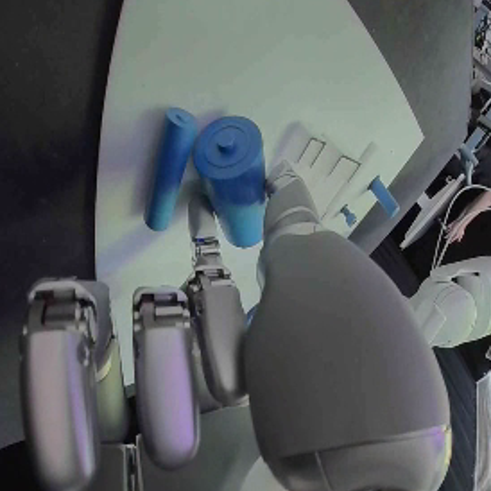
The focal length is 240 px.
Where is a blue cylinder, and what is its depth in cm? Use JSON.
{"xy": [180, 128], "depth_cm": 9.1}
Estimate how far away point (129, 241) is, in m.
0.130
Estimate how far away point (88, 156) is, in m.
0.086
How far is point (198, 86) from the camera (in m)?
0.093
